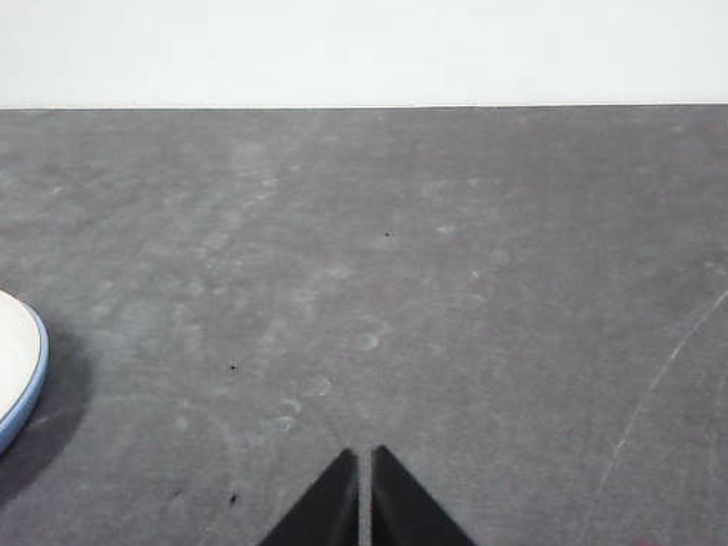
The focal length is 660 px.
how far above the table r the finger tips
12.0 cm.

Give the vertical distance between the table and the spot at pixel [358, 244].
0.0 cm.

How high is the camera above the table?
21.2 cm.

